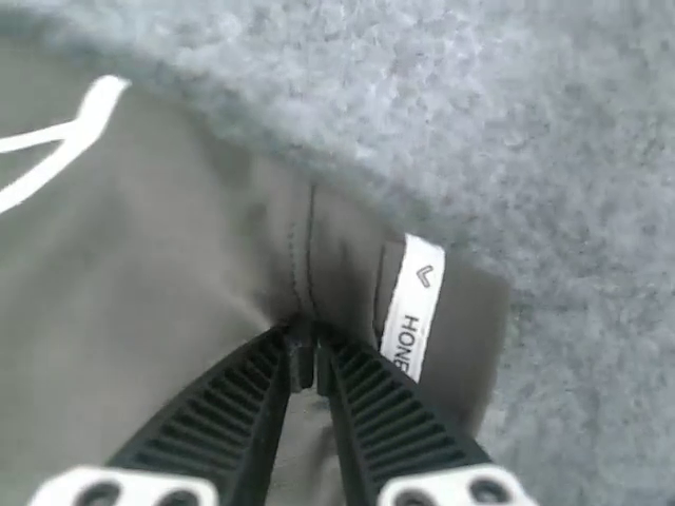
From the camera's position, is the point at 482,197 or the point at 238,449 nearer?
the point at 238,449

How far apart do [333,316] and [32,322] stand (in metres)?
0.07

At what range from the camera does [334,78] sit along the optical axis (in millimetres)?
120

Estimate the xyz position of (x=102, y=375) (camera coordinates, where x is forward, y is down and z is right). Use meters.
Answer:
(0.124, 0.032, -0.063)

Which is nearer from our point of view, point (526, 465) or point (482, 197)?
point (482, 197)

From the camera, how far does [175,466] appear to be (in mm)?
80

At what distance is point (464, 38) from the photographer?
121 mm

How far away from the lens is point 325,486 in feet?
0.45

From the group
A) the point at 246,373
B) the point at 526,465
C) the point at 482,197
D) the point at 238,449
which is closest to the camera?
the point at 238,449

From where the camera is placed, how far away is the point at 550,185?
0.13 metres

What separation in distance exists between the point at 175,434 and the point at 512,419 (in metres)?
0.10

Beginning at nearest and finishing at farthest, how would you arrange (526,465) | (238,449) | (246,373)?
1. (238,449)
2. (246,373)
3. (526,465)

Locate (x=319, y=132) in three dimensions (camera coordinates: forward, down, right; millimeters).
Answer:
(123, -31, -7)

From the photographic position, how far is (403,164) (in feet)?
0.41

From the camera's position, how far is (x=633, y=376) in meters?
0.15

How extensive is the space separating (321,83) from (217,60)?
0.03 meters

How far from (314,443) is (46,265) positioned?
83 millimetres

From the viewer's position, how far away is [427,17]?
11.9cm

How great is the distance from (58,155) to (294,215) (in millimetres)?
57

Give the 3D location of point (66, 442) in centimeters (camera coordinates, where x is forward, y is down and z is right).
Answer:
(12.4, 4.9, -7.3)

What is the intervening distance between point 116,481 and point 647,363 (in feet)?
0.48

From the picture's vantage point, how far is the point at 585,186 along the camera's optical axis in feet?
0.43

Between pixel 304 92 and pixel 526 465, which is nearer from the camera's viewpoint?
pixel 304 92
